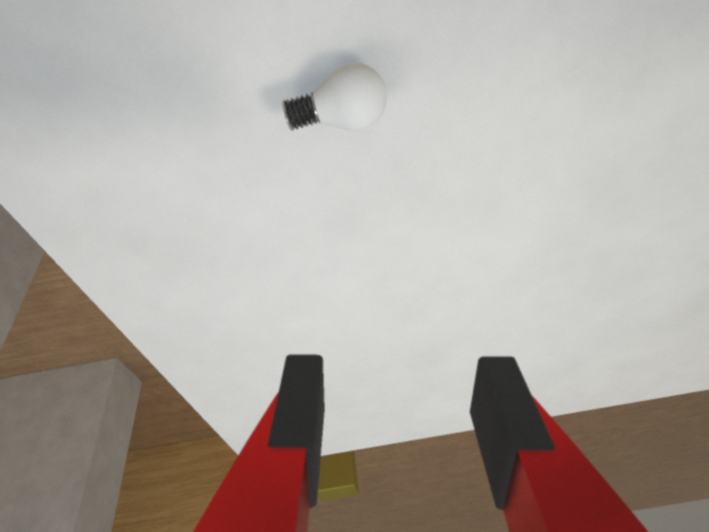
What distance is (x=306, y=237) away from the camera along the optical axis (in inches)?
9.54

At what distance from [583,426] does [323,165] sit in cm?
251.0

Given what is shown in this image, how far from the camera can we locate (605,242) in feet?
0.897

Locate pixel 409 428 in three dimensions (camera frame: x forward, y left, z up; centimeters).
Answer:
(44.4, -5.2, -15.3)

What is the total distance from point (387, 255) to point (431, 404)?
0.203 m

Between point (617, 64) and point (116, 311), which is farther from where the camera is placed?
point (116, 311)

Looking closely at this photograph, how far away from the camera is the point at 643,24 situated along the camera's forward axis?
0.179 meters

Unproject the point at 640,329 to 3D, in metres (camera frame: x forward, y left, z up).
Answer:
(0.355, -0.216, -0.048)

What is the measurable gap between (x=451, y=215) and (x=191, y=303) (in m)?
0.155

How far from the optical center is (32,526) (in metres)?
1.111

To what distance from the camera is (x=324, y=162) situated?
20.9 cm

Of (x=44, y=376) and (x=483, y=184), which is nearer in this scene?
(x=483, y=184)

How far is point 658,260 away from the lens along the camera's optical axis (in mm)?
292

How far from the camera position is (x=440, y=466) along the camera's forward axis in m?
2.494

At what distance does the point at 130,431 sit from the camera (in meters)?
1.397

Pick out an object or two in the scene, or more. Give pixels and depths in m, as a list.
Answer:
- bulb [341, 100]: 0.165 m

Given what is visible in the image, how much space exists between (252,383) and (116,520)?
1804 mm

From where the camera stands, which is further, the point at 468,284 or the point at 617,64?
the point at 468,284
